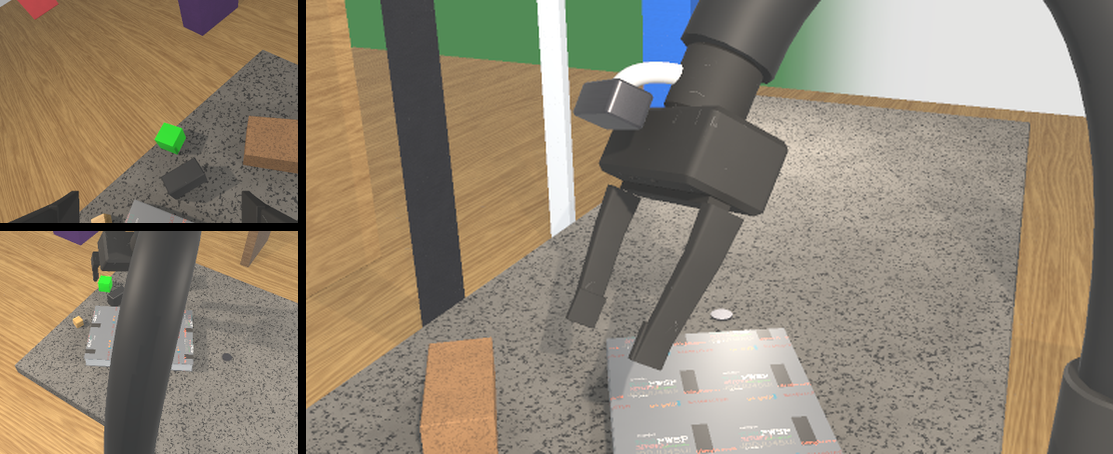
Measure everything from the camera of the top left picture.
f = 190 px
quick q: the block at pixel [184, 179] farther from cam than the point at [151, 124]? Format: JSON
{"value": false}
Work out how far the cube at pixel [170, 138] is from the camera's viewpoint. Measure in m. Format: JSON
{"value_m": 0.25}
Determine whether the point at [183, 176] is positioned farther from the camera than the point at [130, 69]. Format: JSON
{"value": false}
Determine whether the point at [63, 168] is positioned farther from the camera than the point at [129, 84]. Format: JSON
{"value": false}
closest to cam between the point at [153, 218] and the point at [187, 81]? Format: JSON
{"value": "point at [153, 218]"}
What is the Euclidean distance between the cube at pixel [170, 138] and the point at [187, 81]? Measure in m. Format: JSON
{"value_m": 1.17}
